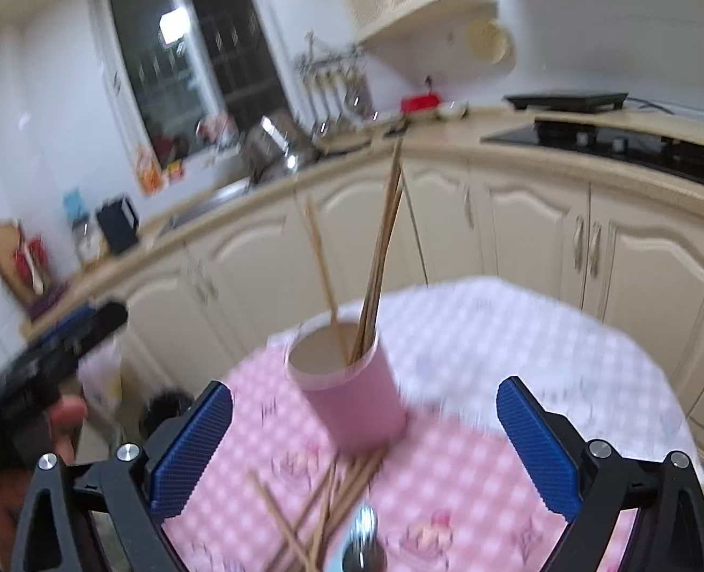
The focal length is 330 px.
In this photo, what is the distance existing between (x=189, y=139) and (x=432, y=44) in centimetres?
137.3

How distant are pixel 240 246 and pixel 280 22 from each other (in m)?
1.235

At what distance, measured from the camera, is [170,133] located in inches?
55.01

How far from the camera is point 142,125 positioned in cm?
130.4

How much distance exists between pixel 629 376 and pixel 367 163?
112.8cm

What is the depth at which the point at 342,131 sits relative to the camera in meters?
1.643

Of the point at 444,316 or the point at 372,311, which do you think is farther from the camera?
the point at 444,316

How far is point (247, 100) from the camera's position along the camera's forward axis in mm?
1494

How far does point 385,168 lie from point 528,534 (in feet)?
4.066

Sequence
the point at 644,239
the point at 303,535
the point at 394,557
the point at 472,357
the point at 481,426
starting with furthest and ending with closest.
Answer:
1. the point at 644,239
2. the point at 472,357
3. the point at 481,426
4. the point at 303,535
5. the point at 394,557

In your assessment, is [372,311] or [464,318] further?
[464,318]

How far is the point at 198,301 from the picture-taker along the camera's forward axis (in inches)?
44.61

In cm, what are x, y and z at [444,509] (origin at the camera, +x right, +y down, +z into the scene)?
(7.2, 17.9, 21.3)

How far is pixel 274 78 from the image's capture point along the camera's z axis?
4.909ft

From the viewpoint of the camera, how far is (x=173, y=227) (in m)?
1.197

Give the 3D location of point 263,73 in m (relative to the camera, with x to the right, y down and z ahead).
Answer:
(-0.483, -1.133, 1.459)

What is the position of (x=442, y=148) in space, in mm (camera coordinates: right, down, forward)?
(279, -432, 950)

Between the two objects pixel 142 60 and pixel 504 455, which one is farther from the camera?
pixel 142 60

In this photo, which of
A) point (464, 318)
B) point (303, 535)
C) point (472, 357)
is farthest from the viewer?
point (464, 318)

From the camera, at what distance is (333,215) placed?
1.219 metres

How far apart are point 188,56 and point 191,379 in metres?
1.596

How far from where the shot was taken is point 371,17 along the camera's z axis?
1.221 metres

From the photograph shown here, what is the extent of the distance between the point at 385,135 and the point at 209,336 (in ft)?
3.797
